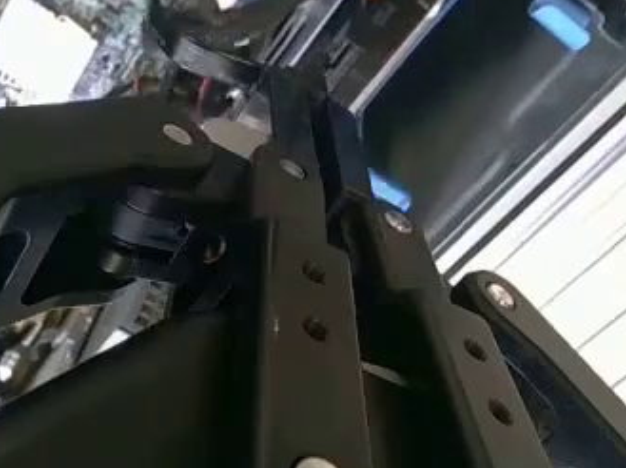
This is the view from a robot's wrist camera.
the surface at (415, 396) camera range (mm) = 94
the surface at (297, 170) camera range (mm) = 123
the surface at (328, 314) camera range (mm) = 89
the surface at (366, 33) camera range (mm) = 202
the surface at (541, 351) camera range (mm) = 111
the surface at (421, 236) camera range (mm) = 126
